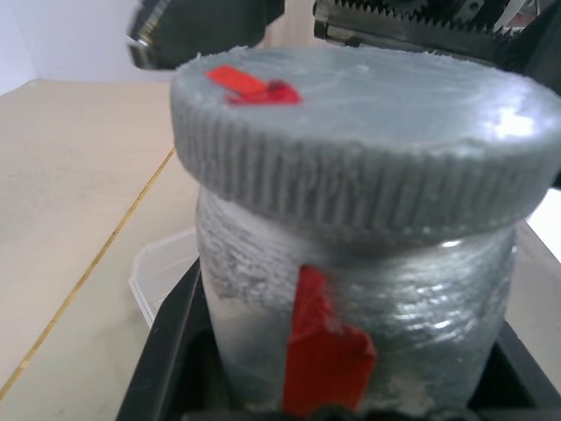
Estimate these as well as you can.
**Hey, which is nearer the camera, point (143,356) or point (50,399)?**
point (143,356)

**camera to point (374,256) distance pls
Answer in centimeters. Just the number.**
5.4

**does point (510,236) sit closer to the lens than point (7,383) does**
Yep.

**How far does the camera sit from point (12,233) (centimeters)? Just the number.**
30.0

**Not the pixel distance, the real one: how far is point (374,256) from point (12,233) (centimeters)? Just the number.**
35.2

